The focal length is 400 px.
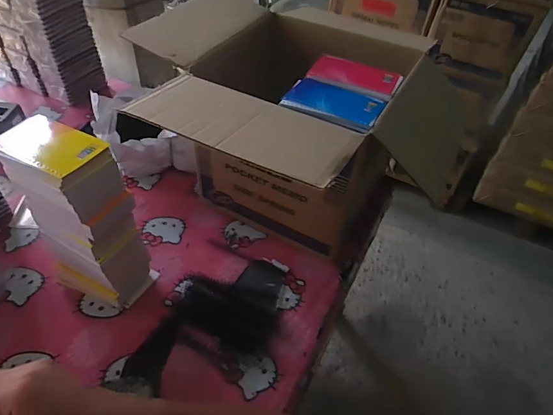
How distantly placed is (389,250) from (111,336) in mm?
1478

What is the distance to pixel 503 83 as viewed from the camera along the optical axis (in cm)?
162.3

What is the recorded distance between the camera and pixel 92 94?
0.867 meters

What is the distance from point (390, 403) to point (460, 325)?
0.477m

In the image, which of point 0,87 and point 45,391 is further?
point 0,87

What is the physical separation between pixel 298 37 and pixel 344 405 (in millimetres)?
1202

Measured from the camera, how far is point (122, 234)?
22.63 inches

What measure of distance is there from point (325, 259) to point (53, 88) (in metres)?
0.854

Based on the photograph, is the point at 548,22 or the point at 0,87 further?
the point at 548,22

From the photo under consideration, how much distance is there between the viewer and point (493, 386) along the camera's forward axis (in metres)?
1.458

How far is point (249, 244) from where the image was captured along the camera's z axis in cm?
75.5

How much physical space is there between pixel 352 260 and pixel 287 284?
143 mm

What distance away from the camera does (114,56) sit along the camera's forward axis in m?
2.031

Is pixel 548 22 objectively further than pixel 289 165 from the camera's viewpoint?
Yes

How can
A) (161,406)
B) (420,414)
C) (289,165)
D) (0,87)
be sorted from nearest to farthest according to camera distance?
(161,406), (289,165), (0,87), (420,414)

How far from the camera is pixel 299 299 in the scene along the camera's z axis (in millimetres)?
674

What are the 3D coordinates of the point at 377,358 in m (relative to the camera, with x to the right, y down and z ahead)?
(0.353, 0.529, 1.395)

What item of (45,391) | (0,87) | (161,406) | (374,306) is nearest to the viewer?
(45,391)

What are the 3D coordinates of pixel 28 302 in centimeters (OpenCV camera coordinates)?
(-41.2, 15.8, 64.1)

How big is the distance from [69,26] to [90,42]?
2.49 inches

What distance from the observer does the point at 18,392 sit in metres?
0.247

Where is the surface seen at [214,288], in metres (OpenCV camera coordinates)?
(-0.107, 0.140, 0.675)

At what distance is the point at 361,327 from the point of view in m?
1.583
